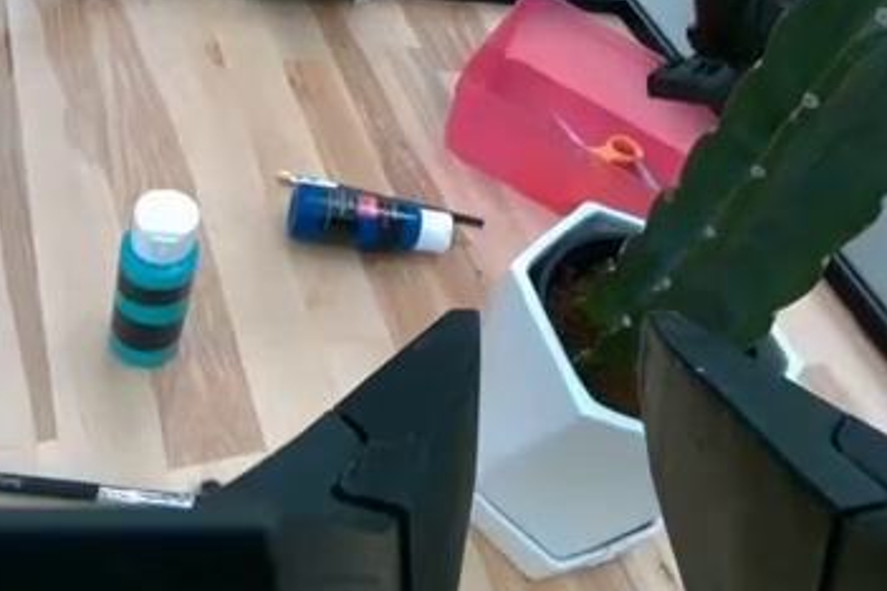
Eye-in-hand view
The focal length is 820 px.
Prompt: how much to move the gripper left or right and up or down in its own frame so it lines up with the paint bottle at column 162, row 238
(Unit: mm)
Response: left: 151 mm, down: 85 mm

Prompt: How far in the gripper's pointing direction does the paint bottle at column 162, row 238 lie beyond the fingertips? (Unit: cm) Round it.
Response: 23 cm

